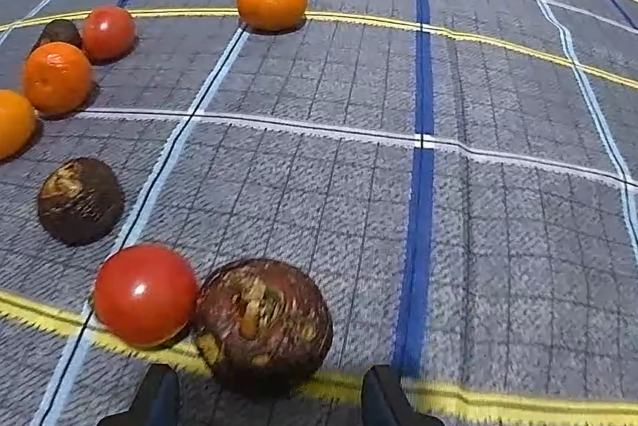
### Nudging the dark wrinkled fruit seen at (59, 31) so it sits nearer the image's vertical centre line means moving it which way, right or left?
right

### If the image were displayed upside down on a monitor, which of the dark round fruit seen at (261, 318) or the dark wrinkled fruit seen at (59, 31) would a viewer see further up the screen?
the dark round fruit

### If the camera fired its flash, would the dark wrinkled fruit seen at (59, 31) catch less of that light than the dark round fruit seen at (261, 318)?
yes

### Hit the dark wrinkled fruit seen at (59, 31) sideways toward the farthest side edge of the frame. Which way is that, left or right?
right

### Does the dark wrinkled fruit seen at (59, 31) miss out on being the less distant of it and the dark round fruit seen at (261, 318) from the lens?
yes

